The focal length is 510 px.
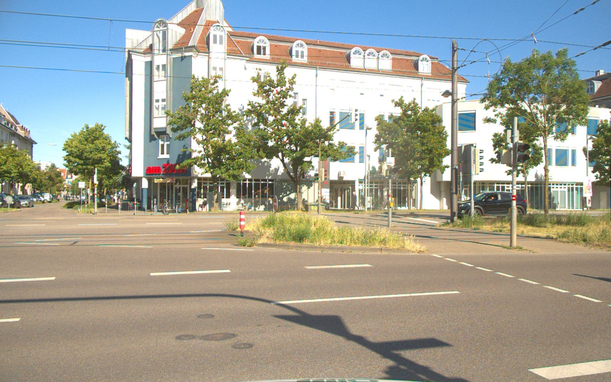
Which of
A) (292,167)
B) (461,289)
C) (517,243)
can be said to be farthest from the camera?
(292,167)

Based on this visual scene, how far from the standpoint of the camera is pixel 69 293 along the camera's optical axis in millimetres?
7585

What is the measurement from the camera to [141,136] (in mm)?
47332

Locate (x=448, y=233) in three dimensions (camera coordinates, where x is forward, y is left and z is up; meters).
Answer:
(18.94, -5.08, -1.61)

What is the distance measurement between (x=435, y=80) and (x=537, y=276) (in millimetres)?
49627

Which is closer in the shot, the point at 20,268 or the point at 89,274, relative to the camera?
the point at 89,274

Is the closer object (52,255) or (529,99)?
(52,255)

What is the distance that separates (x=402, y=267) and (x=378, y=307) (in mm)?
3681

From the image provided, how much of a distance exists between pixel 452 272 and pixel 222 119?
32031 mm

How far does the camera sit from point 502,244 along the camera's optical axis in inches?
585

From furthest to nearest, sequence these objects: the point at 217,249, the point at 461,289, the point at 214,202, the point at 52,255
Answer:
the point at 214,202, the point at 217,249, the point at 52,255, the point at 461,289

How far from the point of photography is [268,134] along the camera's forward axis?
141 feet

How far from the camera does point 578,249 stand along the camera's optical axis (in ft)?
46.0

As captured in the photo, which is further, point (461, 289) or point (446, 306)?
point (461, 289)

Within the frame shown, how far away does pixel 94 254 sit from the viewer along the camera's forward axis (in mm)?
12230

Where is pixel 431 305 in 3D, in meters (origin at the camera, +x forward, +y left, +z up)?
(7.08, -1.66, -1.55)

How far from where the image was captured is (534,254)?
42.0 feet

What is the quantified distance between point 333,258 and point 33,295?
6.14m

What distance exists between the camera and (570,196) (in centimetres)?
5629

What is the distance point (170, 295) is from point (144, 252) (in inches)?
213

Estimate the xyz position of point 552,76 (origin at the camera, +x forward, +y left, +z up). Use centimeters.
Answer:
(2503, -1179, 517)

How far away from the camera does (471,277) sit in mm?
9325

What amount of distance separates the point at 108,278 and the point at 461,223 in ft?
57.8
